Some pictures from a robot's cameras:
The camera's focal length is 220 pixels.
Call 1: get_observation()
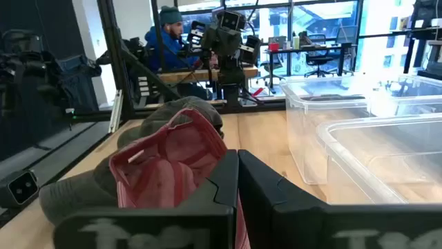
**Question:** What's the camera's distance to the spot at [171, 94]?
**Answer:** 0.76 meters

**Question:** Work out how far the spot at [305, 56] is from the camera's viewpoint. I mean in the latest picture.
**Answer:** 3.89 meters

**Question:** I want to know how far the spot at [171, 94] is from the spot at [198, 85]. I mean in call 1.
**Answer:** 0.97 meters

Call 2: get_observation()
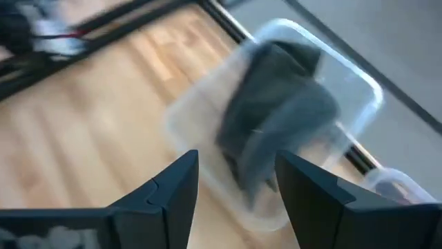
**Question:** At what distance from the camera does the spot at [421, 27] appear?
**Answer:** 1.39 meters

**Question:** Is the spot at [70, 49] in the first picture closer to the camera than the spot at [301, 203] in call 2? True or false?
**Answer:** false

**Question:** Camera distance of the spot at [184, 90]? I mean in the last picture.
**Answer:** 0.45 meters

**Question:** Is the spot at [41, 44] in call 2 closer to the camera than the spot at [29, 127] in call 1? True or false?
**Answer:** true

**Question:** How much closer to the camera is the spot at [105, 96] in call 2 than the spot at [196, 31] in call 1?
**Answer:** 0.15 meters

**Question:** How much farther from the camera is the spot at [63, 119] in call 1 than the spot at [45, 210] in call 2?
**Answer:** 0.74 meters

